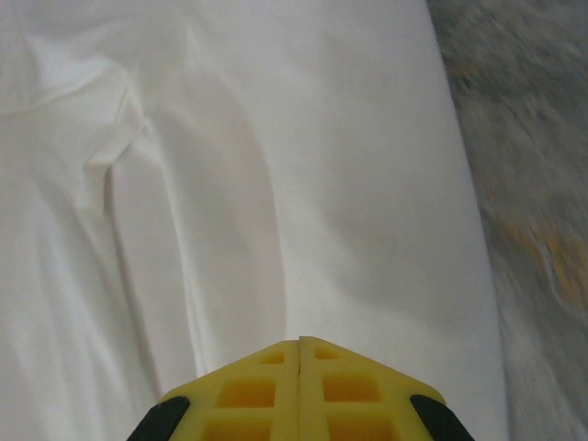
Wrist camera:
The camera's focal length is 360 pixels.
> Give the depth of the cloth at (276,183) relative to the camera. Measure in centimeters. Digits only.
13.2
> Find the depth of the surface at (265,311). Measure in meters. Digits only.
0.140
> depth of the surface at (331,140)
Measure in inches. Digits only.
4.9
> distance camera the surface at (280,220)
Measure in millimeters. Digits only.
133
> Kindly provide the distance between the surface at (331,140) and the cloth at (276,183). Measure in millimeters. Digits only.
25
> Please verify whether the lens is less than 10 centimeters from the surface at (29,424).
No
